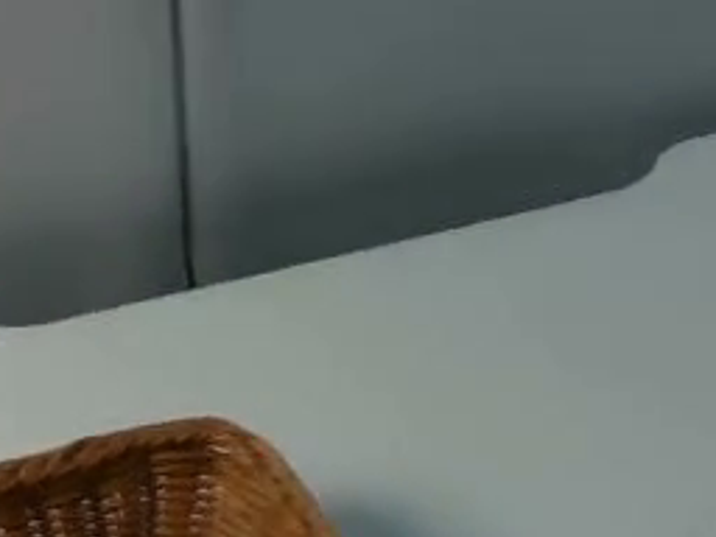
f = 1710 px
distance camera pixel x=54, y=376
81.0 cm
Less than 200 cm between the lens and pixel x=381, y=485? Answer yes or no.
Yes
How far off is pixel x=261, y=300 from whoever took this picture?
86.7 cm
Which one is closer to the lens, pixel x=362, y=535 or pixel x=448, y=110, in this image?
Pixel x=362, y=535
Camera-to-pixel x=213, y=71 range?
88.4 cm
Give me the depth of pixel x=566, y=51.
96.8 cm
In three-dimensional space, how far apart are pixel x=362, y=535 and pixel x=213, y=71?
27.8 cm
